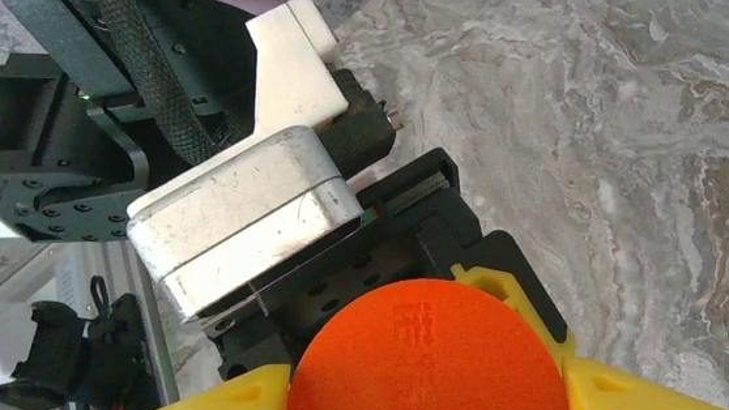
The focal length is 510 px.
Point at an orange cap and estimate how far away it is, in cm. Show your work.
Location: (427, 405)
Edge pixels: (289, 394), (565, 394)
Size in the image = 565 - 289 = 276 px
True size ≈ 4.5 cm
Distance from the camera = focal length · true size / size in the image = 510 · 4.5 / 276 = 8.3 cm
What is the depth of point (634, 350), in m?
0.372
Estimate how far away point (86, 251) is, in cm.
69.8
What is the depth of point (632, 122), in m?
0.455
